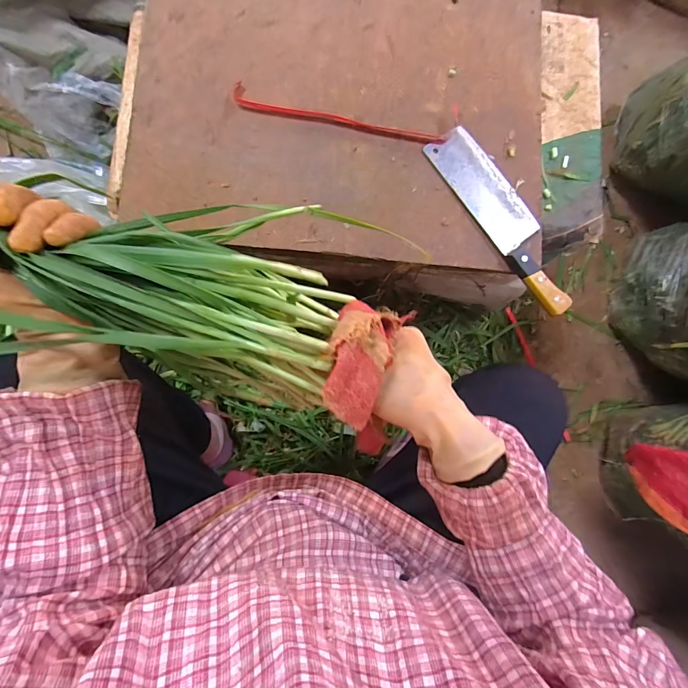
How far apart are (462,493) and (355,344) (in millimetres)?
149

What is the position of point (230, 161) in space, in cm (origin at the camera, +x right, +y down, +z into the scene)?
(-13.8, -22.1, 44.3)

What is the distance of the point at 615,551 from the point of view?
2.733ft

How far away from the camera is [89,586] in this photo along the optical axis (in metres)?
0.259

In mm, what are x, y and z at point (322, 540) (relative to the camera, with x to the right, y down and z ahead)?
(-20, 179, 332)

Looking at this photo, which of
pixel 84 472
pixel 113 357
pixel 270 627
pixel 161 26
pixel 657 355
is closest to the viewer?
pixel 270 627

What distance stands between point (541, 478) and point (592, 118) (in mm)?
511

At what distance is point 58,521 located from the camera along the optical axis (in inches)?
10.06

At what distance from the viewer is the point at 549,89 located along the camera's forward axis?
51.2cm

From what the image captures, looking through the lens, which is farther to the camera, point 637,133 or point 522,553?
point 637,133

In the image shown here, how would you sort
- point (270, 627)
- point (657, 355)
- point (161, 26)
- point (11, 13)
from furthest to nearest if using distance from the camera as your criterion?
point (657, 355) > point (11, 13) > point (161, 26) > point (270, 627)

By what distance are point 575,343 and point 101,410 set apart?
955mm

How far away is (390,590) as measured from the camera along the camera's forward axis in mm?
283

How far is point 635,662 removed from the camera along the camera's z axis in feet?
0.804

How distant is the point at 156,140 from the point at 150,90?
6.7 cm

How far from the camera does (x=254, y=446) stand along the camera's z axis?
718mm

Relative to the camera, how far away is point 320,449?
0.685 metres

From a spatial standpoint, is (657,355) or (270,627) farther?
(657,355)

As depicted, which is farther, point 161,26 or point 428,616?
point 161,26

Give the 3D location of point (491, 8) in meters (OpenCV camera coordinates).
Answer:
(0.202, -0.460, 0.500)

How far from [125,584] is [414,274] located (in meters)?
0.548

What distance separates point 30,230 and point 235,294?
13.8 cm

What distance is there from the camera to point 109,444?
28.8 centimetres
